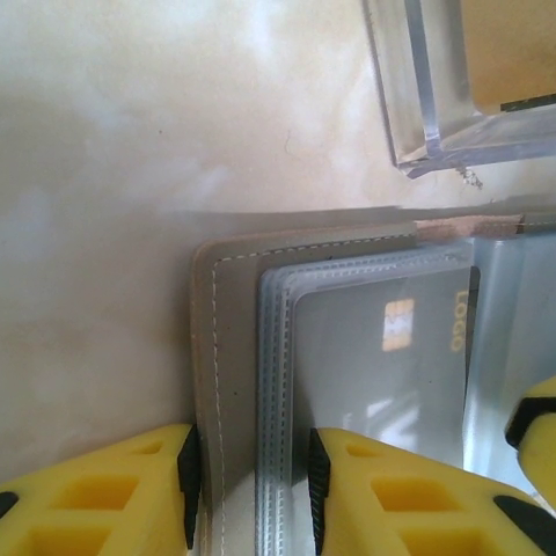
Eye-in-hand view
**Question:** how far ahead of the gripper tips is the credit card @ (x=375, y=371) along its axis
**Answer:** 0.5in

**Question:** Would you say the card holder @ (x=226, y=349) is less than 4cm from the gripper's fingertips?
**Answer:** Yes

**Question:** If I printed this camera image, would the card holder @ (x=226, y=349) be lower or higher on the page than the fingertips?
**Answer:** Higher

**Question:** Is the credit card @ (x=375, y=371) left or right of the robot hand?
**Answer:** Right

